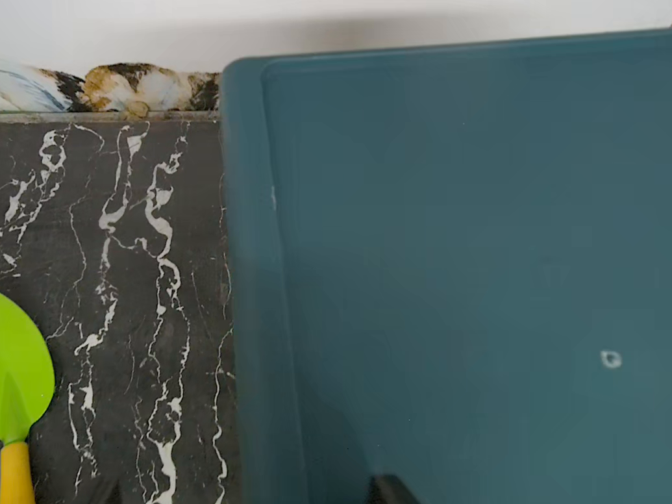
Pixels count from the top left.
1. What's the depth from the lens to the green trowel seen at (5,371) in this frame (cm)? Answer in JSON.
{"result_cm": 27.4}
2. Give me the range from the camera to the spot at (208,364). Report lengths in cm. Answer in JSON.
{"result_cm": 31.2}
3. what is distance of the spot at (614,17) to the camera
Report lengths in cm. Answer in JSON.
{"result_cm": 41.8}
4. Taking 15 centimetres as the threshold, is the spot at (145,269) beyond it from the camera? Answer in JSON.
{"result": true}
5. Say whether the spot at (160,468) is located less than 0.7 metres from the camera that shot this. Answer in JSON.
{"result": true}
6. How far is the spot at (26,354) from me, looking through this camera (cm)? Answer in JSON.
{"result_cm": 28.0}
